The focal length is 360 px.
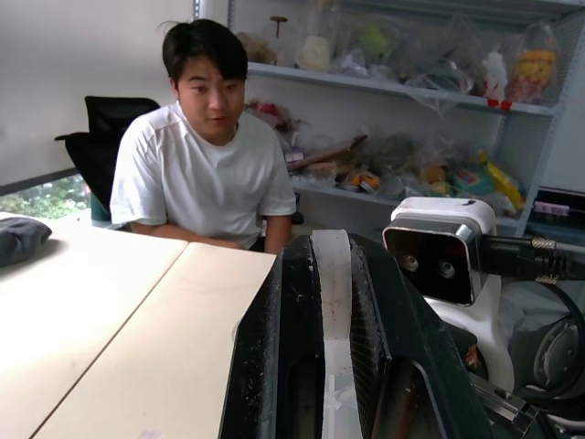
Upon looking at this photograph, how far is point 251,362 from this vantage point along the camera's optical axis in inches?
2.38

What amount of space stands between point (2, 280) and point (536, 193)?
1653 millimetres

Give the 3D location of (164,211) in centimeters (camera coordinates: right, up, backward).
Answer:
(-34.0, 3.2, -95.2)

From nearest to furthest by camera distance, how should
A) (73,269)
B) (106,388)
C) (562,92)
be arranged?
(106,388)
(73,269)
(562,92)

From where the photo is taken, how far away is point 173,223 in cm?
97.7

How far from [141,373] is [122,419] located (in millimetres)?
57

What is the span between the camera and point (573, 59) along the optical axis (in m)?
1.250

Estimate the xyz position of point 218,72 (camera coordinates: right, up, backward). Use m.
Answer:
(-0.165, 0.335, -0.793)

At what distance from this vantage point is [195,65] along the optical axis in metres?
0.783

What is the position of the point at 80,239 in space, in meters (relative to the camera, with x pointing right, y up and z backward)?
(-0.373, -0.027, -0.630)

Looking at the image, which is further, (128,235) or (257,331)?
(128,235)

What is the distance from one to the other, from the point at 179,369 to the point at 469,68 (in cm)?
159.3

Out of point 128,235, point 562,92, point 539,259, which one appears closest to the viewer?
point 539,259

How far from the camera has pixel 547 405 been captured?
0.258m

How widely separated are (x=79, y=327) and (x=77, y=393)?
0.343 ft

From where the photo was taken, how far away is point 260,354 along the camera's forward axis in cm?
6.1

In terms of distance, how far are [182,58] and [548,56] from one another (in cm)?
131.8

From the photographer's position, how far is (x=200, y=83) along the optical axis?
800 millimetres

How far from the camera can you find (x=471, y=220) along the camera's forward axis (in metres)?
0.150

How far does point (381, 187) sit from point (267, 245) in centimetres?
67.8

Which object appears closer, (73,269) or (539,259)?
(539,259)

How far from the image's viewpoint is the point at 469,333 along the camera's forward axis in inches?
6.35

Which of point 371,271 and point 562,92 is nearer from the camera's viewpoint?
point 371,271
